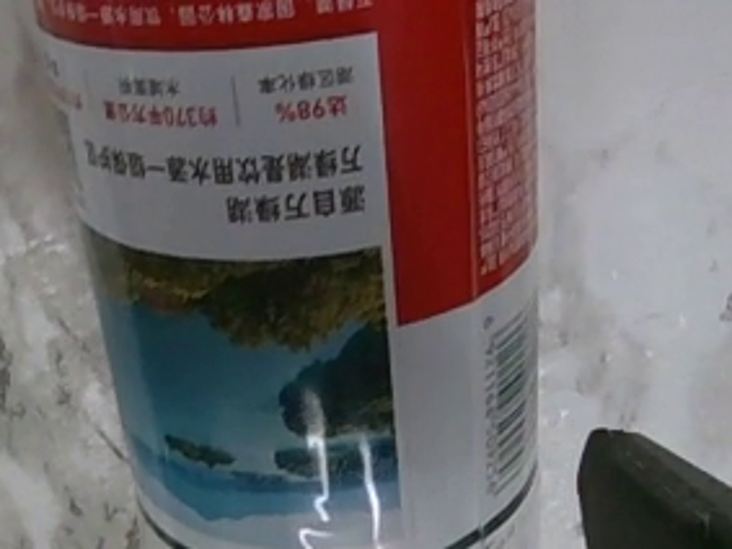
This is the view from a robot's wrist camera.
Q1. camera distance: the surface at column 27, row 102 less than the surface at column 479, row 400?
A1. Nope

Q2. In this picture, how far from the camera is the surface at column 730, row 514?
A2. 0.112 metres

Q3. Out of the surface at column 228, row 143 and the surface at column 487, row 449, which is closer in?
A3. The surface at column 228, row 143

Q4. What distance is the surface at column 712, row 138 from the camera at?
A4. 0.196 metres

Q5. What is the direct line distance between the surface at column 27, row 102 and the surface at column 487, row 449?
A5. 0.092 metres

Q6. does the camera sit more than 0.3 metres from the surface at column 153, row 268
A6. Nope

